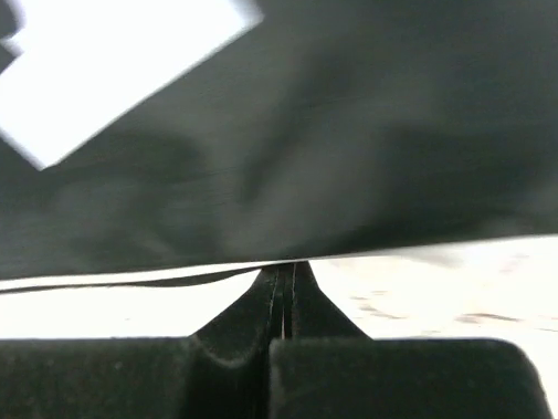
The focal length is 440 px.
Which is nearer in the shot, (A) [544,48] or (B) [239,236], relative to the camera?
(A) [544,48]

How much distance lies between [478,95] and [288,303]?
79 mm

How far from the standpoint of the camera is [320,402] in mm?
31

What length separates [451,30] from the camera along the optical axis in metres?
0.11

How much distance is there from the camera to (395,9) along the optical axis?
113 millimetres

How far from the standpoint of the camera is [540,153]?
0.396 ft

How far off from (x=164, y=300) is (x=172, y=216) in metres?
0.06

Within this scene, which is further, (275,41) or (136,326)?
(136,326)

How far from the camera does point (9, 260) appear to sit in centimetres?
22.4

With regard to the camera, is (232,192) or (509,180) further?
(232,192)

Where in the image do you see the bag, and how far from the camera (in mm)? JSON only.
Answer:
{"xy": [337, 103], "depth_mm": 129}

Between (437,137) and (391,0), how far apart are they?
41 mm

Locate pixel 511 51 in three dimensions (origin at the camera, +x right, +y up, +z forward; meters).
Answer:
(0.062, 0.042, 0.110)

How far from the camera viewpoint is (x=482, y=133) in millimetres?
123

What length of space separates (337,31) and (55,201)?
14.2 centimetres

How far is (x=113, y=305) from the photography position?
0.740 feet

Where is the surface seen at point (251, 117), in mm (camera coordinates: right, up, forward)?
(-9, 29, 139)

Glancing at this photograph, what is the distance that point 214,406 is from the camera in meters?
0.05
